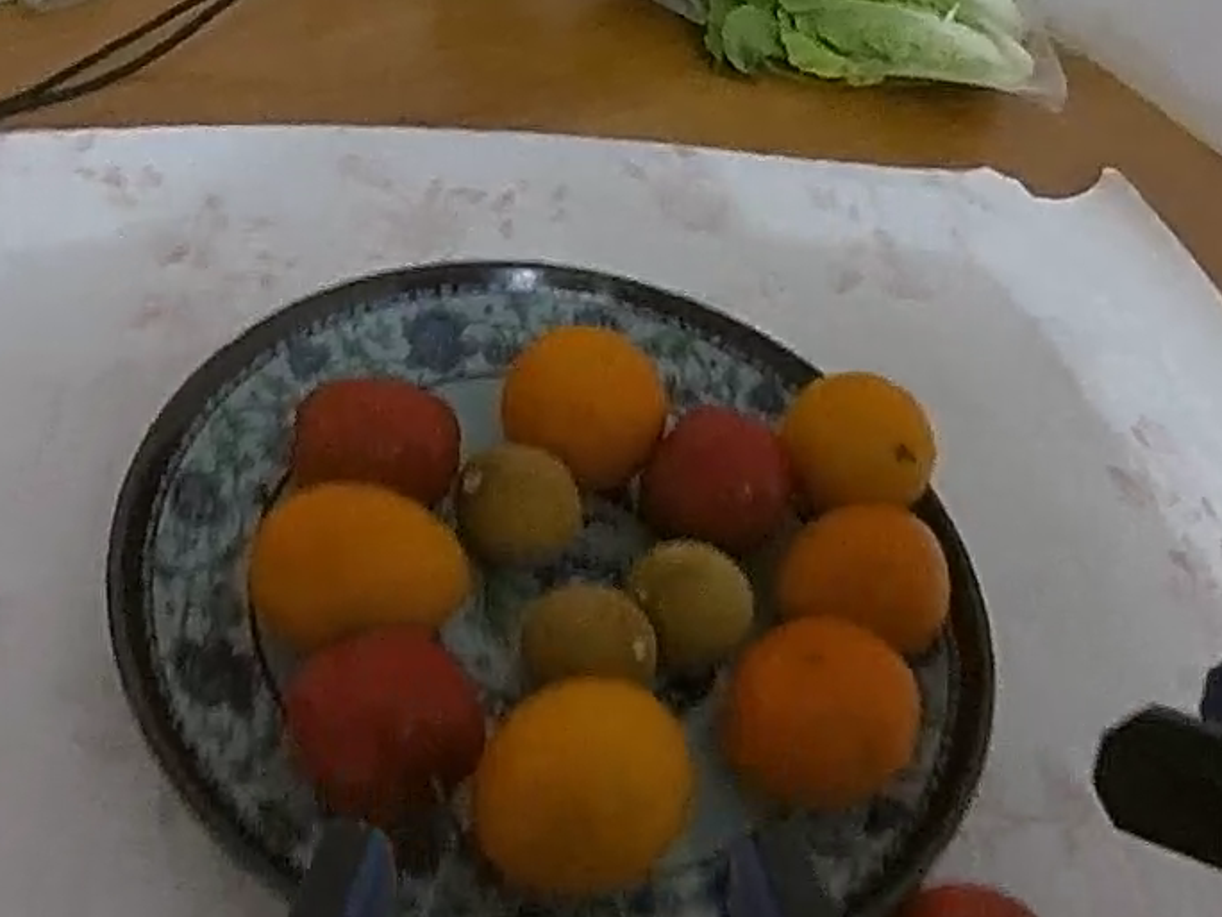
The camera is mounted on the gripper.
the orange located at [583, 397] camera depth:
22.1 cm.
the orange located at [583, 397] grip opening:
3.3 cm.
the blue-patterned plate located at [435, 324] camera distance:
25.3 cm.
